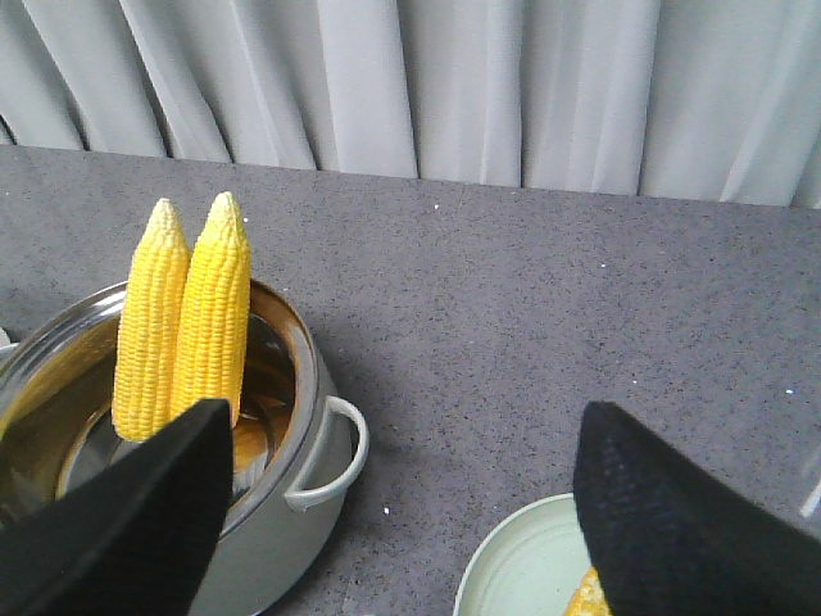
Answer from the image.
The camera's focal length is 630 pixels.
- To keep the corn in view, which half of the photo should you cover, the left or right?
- right
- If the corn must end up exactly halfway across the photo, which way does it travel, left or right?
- right
